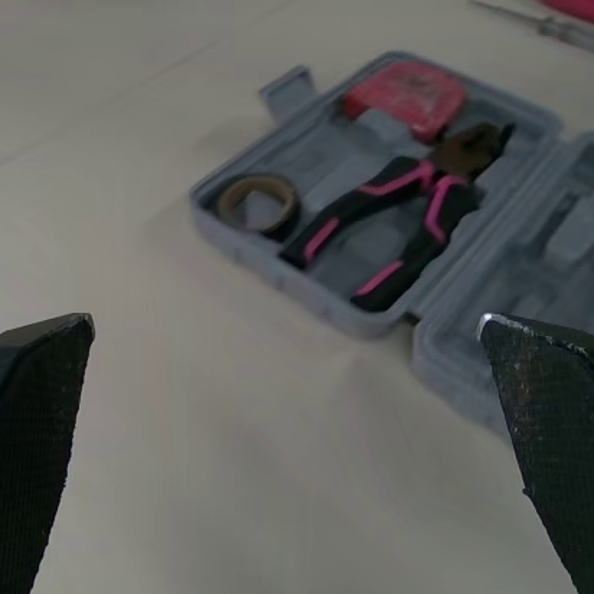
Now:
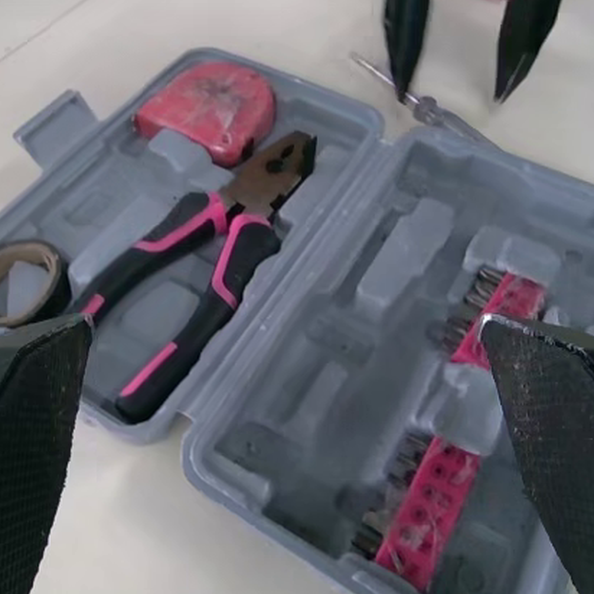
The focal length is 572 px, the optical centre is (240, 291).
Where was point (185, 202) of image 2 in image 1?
[396, 162]
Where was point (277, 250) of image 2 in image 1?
[477, 208]
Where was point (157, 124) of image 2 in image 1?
[365, 104]
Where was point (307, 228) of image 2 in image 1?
[503, 194]
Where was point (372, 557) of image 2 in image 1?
hidden
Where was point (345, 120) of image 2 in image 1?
[525, 120]
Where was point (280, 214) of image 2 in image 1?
[476, 182]
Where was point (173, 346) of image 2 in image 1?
[401, 263]
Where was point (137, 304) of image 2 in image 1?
[355, 236]
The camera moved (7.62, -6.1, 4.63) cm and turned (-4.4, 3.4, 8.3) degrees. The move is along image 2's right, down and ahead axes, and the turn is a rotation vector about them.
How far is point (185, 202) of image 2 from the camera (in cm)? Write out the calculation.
Match in image 1: (396, 162)
Lens distortion: small
Corrected for the turn = (396, 162) rotated by (4.4, -3.4, -8.3) degrees = (340, 98)
Parallax in x = 340 - 185 = 155 px
Pixels from centre = 340 - 240 = 100 px
Depth = (focal length × move right - pixels from centre × move ahead) / parallax = (572 × 7.62 - 100 × 4.63) / 155 = (4358.64 - 463) / 155 = 3895.64 / 155 = 25.1 cm
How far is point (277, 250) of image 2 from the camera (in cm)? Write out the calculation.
Match in image 1: (477, 208)
Lens distortion: small
Corrected for the turn = (477, 208) rotated by (4.4, -3.4, -8.3) degrees = (424, 134)
Parallax in x = 424 - 277 = 147 px
Pixels from centre = 424 - 240 = 184 px
Depth = (focal length × move right - pixels from centre × move ahead) / parallax = (572 × 7.62 - 184 × 4.63) / 147 = (4358.64 - 851.92) / 147 = 3506.72 / 147 = 23.9 cm
